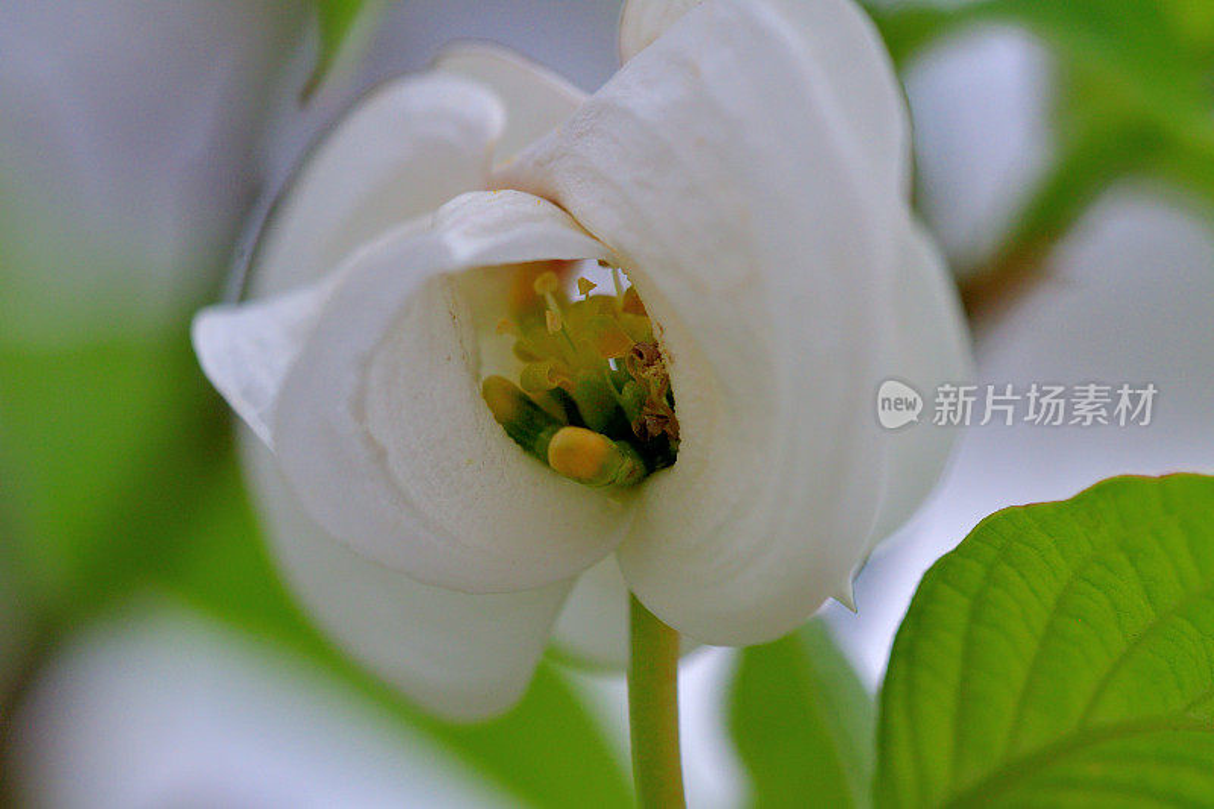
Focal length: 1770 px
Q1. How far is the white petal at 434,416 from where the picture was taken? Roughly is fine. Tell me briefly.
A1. Roughly 4 inches from the viewpoint.

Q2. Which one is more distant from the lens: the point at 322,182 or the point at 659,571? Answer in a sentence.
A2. The point at 322,182 is deeper.

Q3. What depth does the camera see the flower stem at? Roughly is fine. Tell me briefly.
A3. Estimated at 4 inches.

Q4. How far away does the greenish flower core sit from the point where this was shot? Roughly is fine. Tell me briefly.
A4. Estimated at 4 inches.

